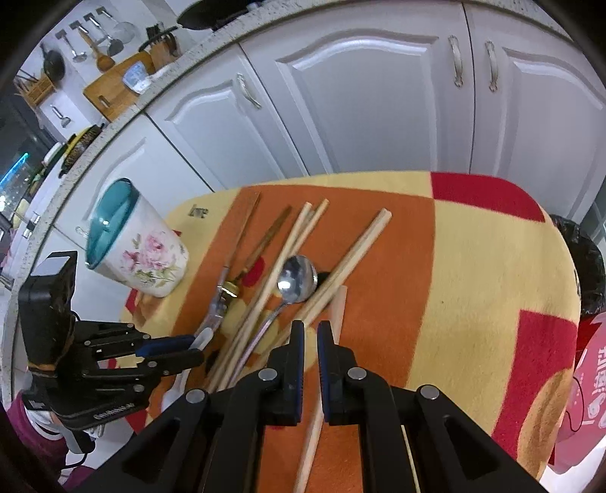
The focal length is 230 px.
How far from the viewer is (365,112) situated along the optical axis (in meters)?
0.408

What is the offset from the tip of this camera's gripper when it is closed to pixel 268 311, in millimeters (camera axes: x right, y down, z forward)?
(-35, 3, 82)

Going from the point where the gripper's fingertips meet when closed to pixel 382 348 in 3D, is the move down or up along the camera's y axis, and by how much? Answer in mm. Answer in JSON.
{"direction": "down", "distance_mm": 23}

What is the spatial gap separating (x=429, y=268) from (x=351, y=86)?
0.413 m

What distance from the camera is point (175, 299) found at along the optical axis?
0.273 meters

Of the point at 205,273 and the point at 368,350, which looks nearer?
the point at 368,350

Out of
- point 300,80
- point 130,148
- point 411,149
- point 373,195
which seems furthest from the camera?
point 130,148

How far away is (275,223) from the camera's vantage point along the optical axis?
0.263 m

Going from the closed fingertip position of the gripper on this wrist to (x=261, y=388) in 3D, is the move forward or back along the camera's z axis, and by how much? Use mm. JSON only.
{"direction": "back", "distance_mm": 58}

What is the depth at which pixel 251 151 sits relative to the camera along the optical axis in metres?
0.623

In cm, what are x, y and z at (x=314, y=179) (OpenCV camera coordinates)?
(1.1, -11.2, 27.7)

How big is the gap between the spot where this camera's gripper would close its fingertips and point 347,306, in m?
0.066

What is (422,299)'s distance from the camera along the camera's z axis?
0.540 feet

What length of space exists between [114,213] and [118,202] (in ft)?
0.066

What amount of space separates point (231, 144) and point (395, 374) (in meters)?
0.712

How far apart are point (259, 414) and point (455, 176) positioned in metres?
0.270

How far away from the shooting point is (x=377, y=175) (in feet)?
0.794

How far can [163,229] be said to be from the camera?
255 mm

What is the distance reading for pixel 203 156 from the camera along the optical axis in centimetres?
69.7

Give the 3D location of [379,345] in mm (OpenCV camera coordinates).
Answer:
(55, 57, 162)

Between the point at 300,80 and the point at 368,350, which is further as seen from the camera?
the point at 300,80

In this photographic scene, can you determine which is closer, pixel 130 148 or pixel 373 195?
pixel 373 195

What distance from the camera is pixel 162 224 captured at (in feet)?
0.841

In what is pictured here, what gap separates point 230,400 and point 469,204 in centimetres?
24.4

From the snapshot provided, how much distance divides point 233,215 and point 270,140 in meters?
0.382

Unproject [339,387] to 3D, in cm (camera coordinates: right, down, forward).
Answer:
(1.2, 4.1, 7.4)

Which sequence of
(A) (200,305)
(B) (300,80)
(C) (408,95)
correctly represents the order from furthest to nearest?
(B) (300,80), (C) (408,95), (A) (200,305)
